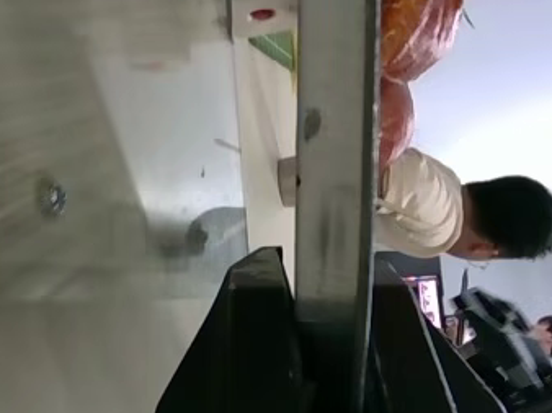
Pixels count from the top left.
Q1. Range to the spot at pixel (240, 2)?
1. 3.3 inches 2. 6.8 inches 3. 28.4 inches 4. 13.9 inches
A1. 4.

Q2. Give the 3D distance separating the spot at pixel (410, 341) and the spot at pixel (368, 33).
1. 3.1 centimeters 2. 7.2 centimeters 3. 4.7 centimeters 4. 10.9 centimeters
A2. 1.

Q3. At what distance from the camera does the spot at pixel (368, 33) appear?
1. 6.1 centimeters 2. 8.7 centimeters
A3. 1.

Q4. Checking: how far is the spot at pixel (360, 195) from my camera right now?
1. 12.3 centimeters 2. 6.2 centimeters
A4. 2.

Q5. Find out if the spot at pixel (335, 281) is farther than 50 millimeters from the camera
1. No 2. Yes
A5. 2.

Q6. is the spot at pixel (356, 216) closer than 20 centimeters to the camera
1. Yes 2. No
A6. 1.

